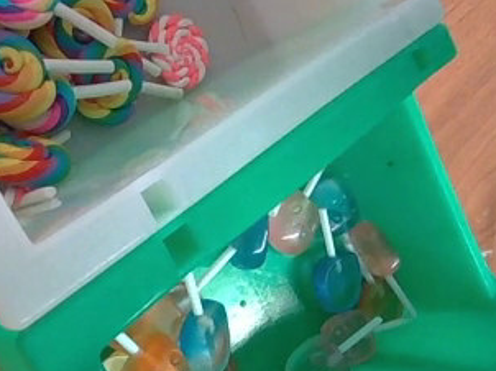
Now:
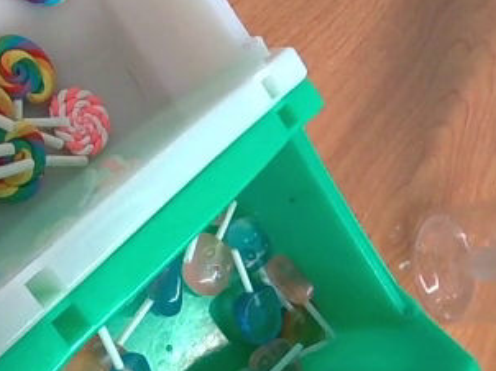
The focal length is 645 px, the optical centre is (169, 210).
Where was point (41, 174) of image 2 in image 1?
[136, 100]
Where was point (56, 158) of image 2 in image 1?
[152, 86]
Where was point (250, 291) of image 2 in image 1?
[332, 255]
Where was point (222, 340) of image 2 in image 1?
[296, 304]
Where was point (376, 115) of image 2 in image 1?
[476, 92]
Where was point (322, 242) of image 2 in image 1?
[417, 212]
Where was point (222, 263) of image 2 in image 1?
[308, 222]
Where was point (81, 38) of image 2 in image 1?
out of view
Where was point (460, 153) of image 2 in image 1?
out of view
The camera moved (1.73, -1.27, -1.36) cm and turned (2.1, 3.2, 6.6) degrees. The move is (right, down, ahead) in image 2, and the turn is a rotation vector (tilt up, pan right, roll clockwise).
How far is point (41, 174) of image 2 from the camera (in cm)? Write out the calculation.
Same point in image 1: (136, 100)
Lens distortion: small
With the camera's turn undone = (136, 100) rotated by (-2.1, -3.2, -6.6) degrees = (89, 130)
Parallax in x = 89 - 41 = 48 px
Pixels from centre = 89 - 169 = -80 px
Depth = (focal length · move right - pixels from centre · move ahead) / parallax = (645 · 1.73 - (-80) · (-1.36)) / 48 = (1115.85 - 108.8) / 48 = 1007.05 / 48 = 21.0 cm
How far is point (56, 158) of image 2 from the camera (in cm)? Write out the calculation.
Same point in image 1: (152, 86)
Lens distortion: small
With the camera's turn undone = (152, 86) rotated by (-2.1, -3.2, -6.6) degrees = (103, 115)
Parallax in x = 103 - 56 = 47 px
Pixels from centre = 103 - 169 = -66 px
Depth = (focal length · move right - pixels from centre · move ahead) / parallax = (645 · 1.73 - (-66) · (-1.36)) / 47 = (1115.85 - 89.76) / 47 = 1026.09 / 47 = 21.8 cm
